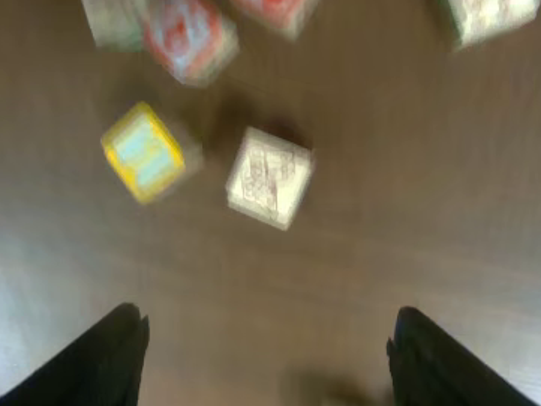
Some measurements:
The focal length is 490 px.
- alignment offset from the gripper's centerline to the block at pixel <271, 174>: Right 0.2 cm, down 2.4 cm.
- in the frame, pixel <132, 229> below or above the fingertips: Above.
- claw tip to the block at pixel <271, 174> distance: 11.7 cm.
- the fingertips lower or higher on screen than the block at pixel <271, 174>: Lower.
